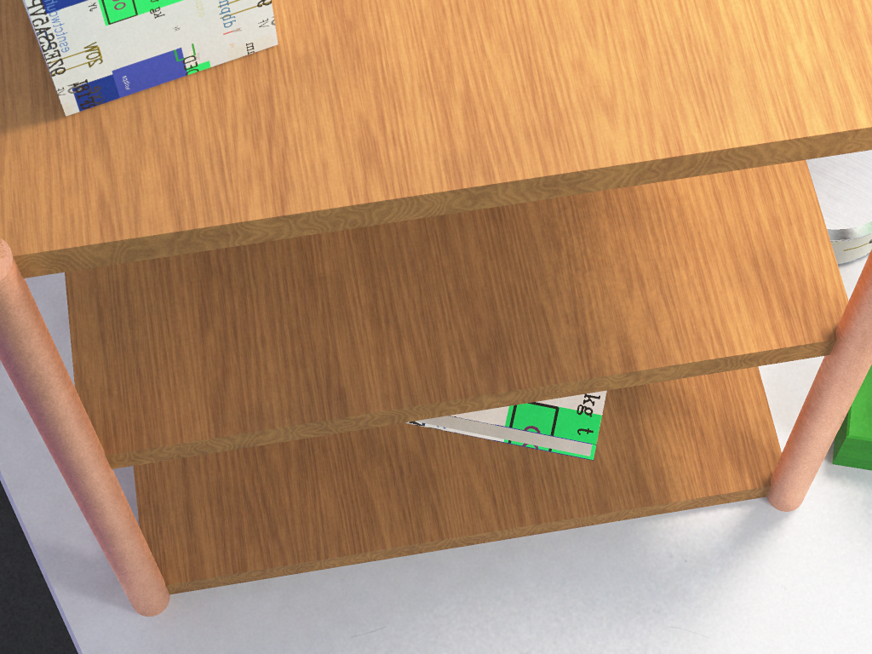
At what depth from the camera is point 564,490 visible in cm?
87.1

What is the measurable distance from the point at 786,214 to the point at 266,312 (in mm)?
219

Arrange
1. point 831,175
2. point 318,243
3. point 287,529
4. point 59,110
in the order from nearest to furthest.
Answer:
point 59,110, point 318,243, point 287,529, point 831,175

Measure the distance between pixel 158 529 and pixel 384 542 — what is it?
10.9cm

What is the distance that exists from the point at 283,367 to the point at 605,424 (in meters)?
0.223

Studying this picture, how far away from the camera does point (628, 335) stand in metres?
0.725

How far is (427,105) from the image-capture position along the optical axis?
579 millimetres

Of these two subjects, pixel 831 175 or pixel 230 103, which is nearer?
pixel 230 103

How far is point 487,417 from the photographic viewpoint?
34.09 inches

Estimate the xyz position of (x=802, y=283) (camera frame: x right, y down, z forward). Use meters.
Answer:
(0.150, -0.018, 0.735)

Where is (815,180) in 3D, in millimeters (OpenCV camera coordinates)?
(195, -75, 923)

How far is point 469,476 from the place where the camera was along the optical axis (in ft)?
2.871

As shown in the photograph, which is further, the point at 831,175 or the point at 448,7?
the point at 831,175

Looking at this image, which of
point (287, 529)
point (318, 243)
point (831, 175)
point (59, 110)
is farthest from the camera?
point (831, 175)

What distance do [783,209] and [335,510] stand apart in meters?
0.265

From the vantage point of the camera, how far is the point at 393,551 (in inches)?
34.02

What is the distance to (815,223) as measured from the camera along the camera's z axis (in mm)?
747

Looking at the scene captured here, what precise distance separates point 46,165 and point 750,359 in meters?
0.303

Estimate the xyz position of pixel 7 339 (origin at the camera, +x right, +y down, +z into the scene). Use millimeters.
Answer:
(-139, 4, 584)

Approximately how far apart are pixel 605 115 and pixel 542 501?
0.330 m

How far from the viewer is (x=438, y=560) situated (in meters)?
0.872

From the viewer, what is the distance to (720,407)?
89.0 centimetres

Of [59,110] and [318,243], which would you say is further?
[318,243]
